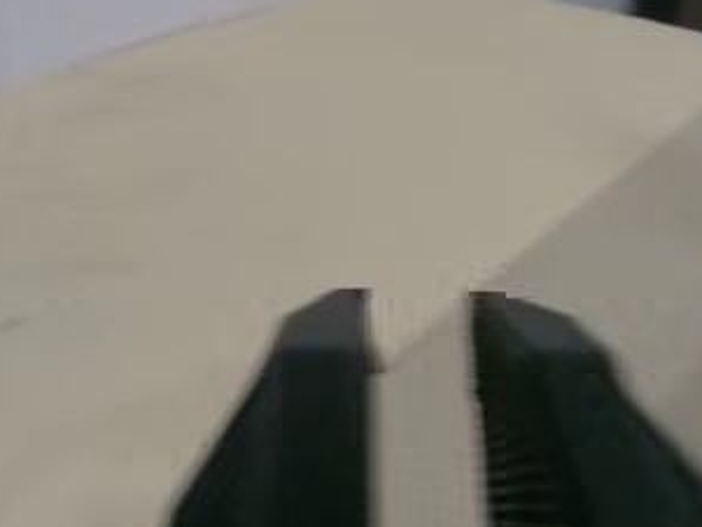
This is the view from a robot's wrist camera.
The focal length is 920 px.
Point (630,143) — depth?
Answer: 59.1 cm
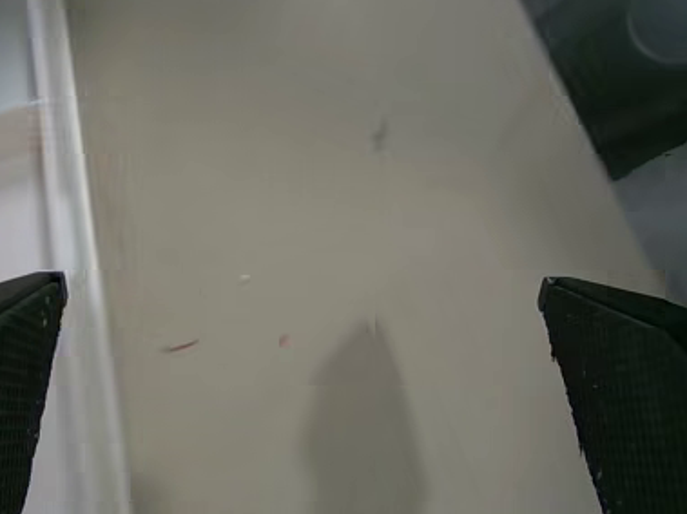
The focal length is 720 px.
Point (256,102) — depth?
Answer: 18.1 cm
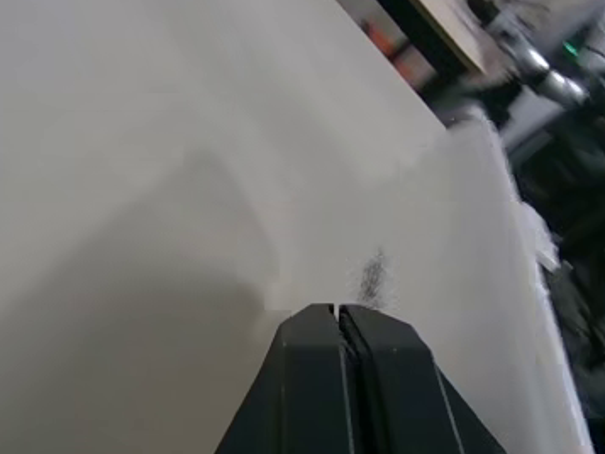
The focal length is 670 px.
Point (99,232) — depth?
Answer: 17.2 cm
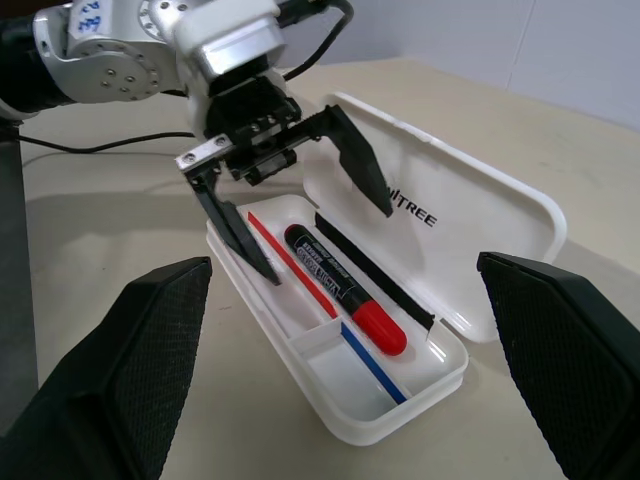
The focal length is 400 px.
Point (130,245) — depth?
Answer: 29.8 cm
